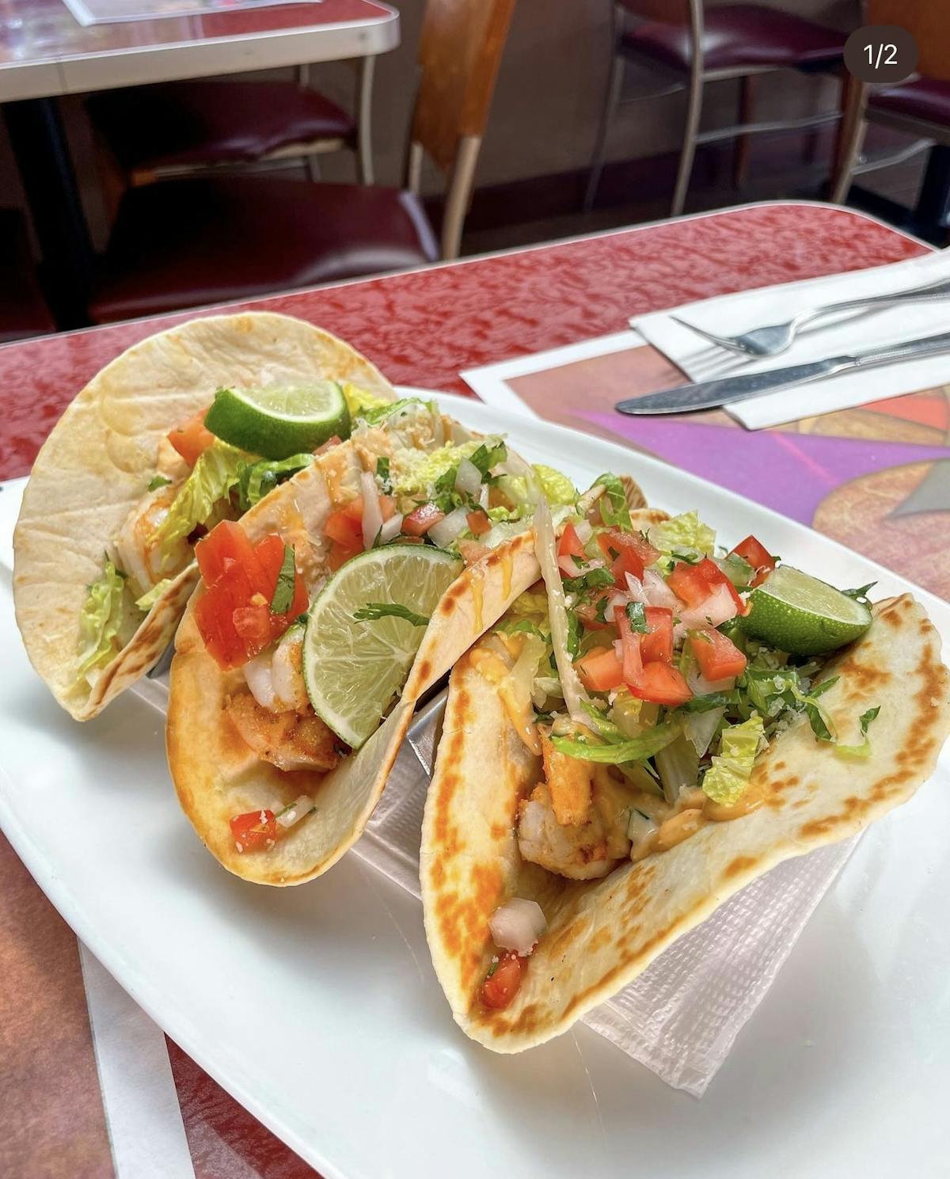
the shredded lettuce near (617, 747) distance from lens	13 in
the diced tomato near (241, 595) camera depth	15 in
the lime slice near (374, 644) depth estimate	14 in
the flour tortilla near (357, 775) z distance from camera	14 in
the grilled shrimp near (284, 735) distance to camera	15 in
